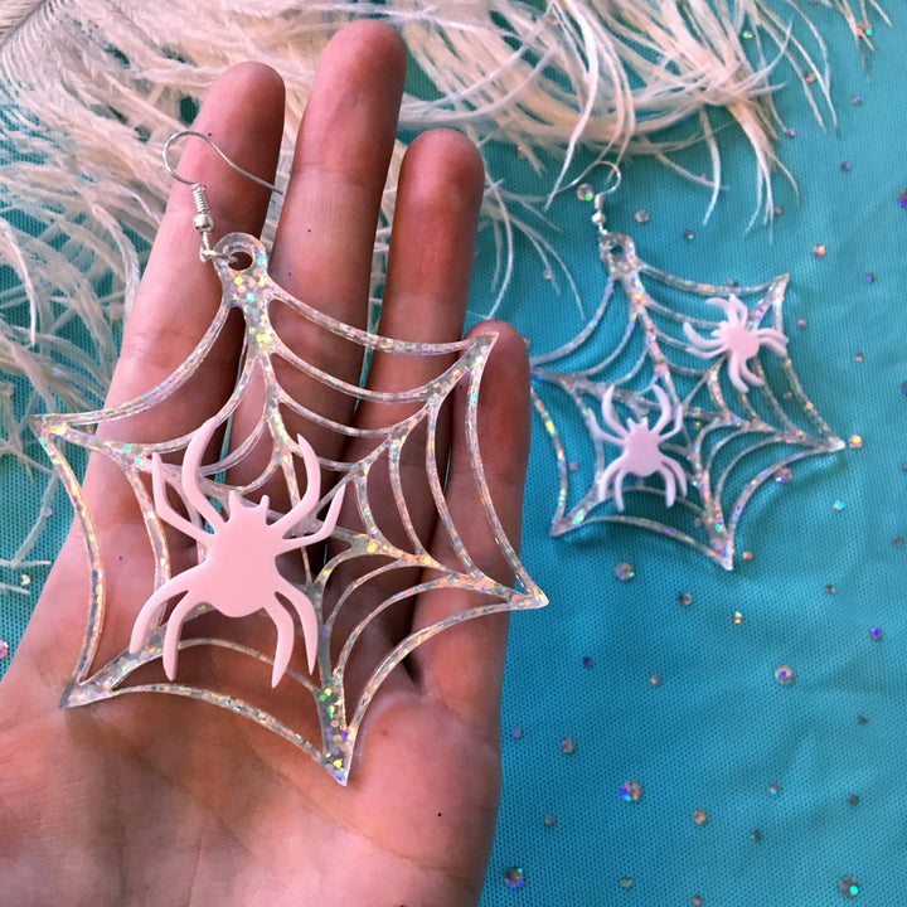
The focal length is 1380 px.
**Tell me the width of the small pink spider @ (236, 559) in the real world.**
roughly 2.9cm

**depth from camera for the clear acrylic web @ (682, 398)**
roughly 30.4cm

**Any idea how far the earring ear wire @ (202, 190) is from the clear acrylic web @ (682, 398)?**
roughly 11.9cm

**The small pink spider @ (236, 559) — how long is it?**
roughly 4.5cm

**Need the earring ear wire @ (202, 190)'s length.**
roughly 2.2cm

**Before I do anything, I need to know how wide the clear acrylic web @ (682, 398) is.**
roughly 7.7cm

